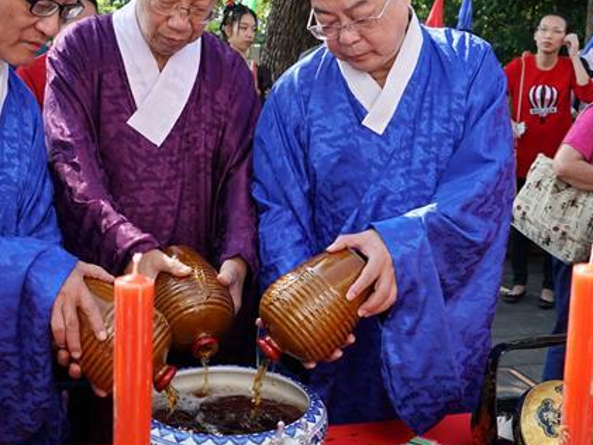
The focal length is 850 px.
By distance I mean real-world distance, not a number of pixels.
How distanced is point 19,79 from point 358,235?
1.02m

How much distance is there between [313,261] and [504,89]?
974mm

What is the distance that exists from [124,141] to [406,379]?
3.53ft

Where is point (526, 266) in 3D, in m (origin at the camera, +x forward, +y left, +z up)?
(7.11, -1.88, -0.37)

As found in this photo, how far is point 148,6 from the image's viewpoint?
2.40m

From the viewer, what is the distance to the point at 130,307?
36.6 inches

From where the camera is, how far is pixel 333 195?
240 cm

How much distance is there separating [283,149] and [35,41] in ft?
2.50

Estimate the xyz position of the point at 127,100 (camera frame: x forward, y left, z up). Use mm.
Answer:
(2502, 501, 361)

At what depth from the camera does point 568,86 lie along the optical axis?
6.74 metres

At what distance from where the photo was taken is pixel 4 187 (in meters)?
2.10

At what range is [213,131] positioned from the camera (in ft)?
8.51

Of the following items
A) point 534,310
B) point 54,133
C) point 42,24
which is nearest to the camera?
point 42,24

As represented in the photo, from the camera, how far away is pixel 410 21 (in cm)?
248

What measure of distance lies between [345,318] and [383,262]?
180 millimetres

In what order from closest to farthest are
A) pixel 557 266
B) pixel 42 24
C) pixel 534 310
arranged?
pixel 42 24 → pixel 557 266 → pixel 534 310

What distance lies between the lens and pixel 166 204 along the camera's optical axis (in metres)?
2.55

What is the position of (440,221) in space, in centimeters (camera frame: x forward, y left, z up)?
(218, -36, 0)

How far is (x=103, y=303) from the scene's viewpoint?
178 cm

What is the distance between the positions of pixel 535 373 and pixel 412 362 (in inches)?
135

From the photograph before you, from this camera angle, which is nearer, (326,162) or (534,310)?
(326,162)

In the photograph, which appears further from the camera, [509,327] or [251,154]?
[509,327]

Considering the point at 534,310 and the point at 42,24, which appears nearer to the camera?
the point at 42,24
